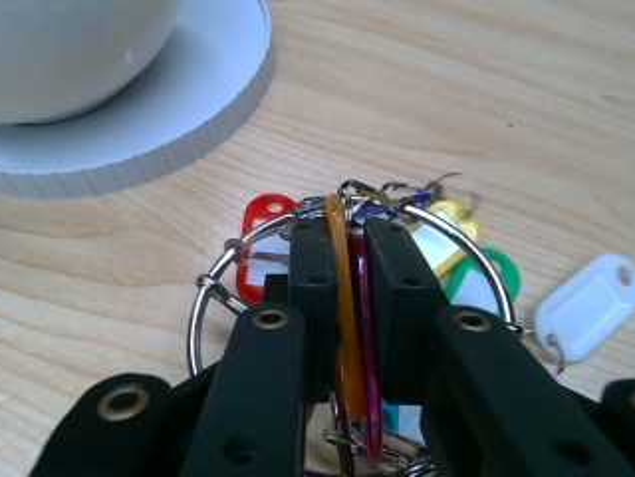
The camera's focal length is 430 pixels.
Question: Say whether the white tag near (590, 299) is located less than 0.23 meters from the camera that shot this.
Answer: yes

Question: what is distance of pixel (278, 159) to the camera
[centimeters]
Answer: 18.1 centimeters

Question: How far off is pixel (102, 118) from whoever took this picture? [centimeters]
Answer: 17.2 centimeters

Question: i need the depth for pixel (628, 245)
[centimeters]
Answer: 16.3 centimeters

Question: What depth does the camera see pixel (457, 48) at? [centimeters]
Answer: 22.0 centimeters

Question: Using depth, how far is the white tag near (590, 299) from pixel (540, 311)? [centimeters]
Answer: 1.8 centimeters

